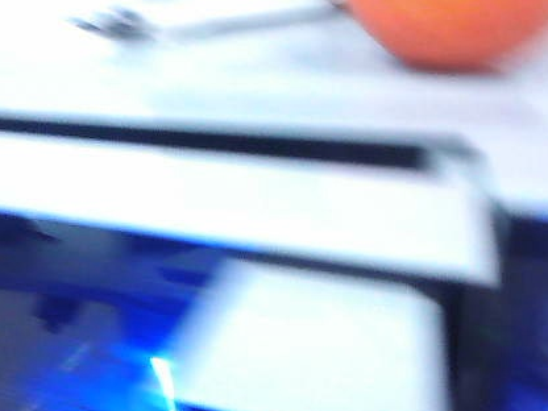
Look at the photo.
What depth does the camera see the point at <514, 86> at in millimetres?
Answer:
I'd say 175 millimeters.
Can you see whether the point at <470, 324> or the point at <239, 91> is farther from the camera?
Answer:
I think the point at <239, 91>.
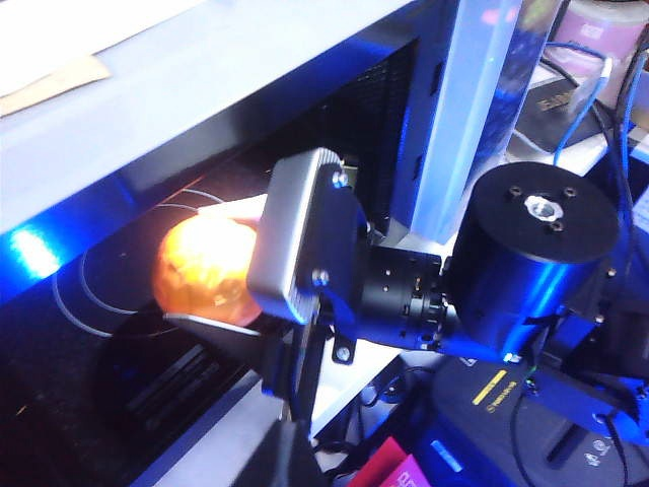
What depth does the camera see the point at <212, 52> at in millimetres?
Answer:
I'd say 173 millimeters.
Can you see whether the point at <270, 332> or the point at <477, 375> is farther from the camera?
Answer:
I think the point at <477, 375>.
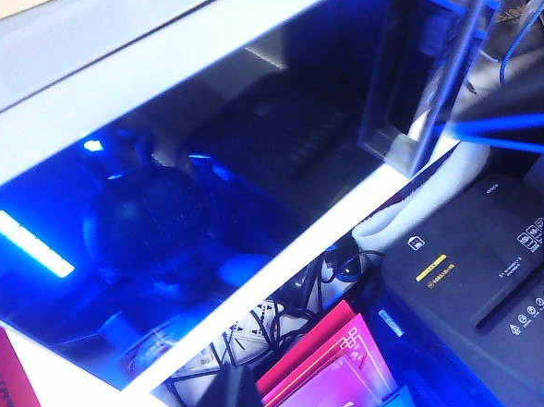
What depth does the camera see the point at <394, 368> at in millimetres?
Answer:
I'd say 700 millimeters.
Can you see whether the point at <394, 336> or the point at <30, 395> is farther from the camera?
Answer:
I think the point at <394, 336>.
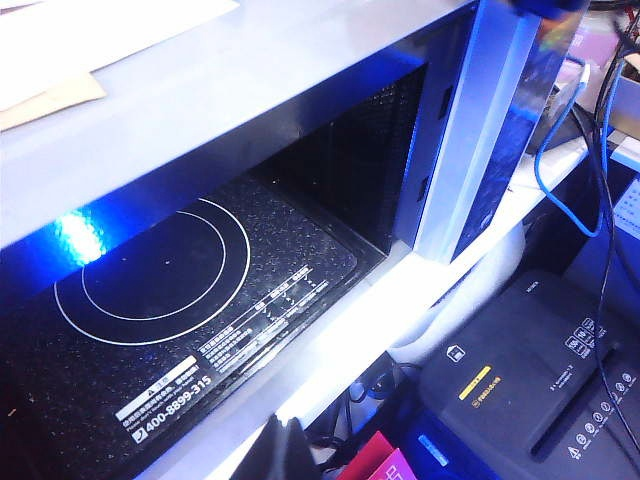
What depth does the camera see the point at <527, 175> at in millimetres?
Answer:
I'd say 555 millimeters.
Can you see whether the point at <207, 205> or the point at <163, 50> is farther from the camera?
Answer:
I think the point at <207, 205>.
